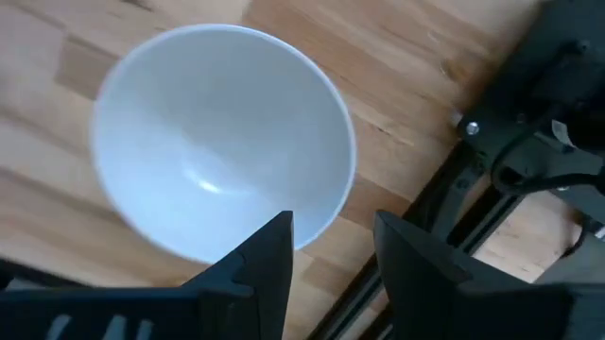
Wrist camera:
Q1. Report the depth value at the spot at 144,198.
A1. 20.5 centimetres.

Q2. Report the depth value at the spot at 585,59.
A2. 20.6 centimetres.

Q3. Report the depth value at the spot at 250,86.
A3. 21.3 centimetres.

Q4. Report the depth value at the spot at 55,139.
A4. 24.5 centimetres.

